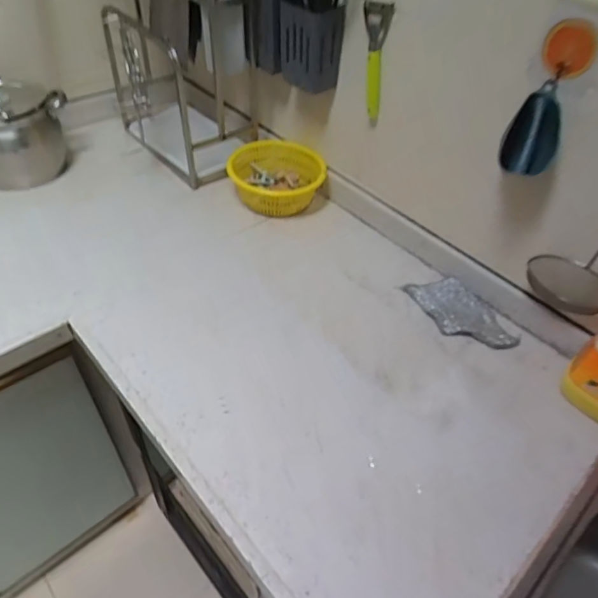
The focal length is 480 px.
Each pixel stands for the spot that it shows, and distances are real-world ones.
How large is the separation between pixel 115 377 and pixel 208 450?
0.16 meters

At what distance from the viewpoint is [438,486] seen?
56.1 centimetres

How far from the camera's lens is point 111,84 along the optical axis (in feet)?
3.32

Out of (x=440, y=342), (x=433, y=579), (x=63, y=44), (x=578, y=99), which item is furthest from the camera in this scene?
(x=63, y=44)

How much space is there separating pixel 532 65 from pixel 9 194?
88.4cm

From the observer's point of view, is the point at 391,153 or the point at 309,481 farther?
the point at 391,153

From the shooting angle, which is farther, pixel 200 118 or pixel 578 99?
pixel 200 118

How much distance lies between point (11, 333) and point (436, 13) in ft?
2.44

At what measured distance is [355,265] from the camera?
83.8cm

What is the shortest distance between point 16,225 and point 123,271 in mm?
238

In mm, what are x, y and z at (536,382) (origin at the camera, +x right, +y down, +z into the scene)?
(343, 120, 687)

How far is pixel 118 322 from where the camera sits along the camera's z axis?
2.290ft

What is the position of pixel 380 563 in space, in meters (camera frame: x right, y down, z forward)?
(0.087, 0.280, 0.505)

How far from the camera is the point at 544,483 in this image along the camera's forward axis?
579mm

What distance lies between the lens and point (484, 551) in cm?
51.7

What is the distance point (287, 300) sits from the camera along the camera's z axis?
0.73m

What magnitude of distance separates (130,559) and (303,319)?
84.5cm

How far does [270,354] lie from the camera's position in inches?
26.27

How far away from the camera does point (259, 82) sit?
0.97 metres

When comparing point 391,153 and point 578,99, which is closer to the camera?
point 578,99

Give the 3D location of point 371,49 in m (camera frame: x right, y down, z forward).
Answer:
(0.111, -0.382, 0.731)

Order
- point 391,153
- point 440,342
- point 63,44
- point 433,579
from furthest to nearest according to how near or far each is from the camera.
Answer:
point 63,44, point 391,153, point 440,342, point 433,579

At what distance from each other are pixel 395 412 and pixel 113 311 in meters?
0.43
